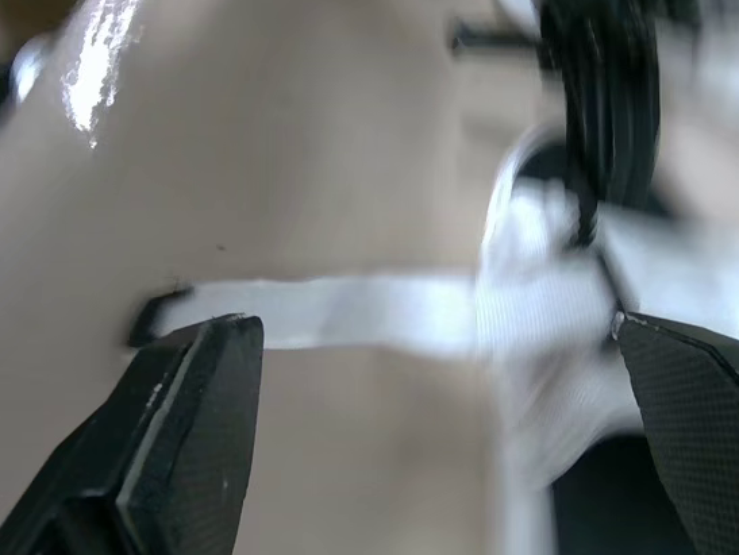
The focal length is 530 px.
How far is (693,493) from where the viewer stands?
0.248 feet

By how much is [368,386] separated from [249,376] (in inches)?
3.15

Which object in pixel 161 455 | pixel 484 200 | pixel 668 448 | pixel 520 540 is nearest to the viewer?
pixel 161 455

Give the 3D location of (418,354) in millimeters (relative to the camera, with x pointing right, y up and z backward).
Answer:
(17, -26, -180)

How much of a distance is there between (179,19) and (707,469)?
251 mm

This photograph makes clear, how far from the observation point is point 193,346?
75 mm

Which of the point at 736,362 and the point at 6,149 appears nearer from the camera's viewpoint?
the point at 736,362

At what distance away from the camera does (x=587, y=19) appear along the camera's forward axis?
173 millimetres

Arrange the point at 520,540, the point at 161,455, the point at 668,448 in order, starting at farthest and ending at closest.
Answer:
1. the point at 520,540
2. the point at 668,448
3. the point at 161,455

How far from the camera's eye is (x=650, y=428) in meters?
0.09

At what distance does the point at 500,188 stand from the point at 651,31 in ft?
0.26

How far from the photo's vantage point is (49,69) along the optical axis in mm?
203

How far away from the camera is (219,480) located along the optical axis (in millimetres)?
74

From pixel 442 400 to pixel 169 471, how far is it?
4.89 inches

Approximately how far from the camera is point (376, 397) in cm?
16.7

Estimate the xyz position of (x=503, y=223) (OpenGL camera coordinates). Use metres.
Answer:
(0.052, 0.021, -0.203)

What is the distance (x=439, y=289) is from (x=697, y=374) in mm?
122

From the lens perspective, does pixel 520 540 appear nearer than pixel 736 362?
No

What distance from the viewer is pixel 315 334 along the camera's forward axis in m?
0.17

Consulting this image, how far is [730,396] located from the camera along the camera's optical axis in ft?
0.22

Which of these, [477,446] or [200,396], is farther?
[477,446]

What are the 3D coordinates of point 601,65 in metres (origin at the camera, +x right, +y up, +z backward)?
(0.080, 0.073, -0.176)

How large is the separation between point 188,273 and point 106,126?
2.87 inches
